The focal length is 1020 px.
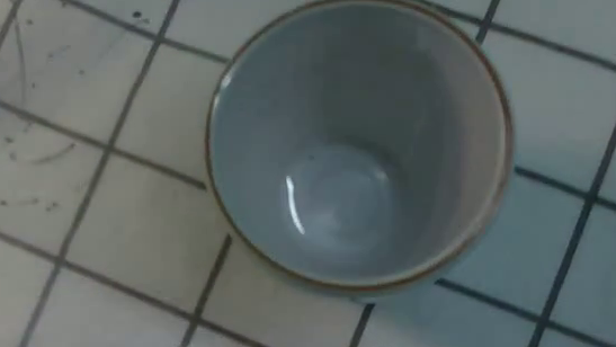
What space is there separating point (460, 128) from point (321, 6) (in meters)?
0.05

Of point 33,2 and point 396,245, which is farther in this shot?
point 33,2

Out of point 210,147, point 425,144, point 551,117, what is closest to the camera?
point 210,147

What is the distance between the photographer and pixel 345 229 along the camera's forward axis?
318mm

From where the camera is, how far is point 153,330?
1.029ft

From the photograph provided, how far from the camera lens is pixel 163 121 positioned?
32.9 centimetres

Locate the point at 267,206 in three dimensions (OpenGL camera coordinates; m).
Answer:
(-0.012, -0.010, -0.307)

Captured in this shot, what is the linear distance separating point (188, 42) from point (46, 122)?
5.3cm

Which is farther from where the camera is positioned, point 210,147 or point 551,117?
point 551,117

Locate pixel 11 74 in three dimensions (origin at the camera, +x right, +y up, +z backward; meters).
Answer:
(-0.098, 0.033, -0.333)

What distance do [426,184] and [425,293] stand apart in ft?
0.11

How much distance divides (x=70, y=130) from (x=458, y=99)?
0.13 meters

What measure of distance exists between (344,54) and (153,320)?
0.10 m

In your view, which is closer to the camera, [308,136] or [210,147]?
[210,147]

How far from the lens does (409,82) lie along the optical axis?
278mm

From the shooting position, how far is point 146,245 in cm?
32.0

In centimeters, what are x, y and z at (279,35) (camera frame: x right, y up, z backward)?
(-0.7, 3.4, -25.4)

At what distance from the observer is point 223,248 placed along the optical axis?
319mm

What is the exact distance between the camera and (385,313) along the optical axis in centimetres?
31.3

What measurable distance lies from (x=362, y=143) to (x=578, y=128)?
66mm

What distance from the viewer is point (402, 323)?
1.026ft

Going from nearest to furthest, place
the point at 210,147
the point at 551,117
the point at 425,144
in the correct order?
the point at 210,147
the point at 425,144
the point at 551,117

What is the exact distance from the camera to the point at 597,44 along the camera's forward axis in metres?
0.33
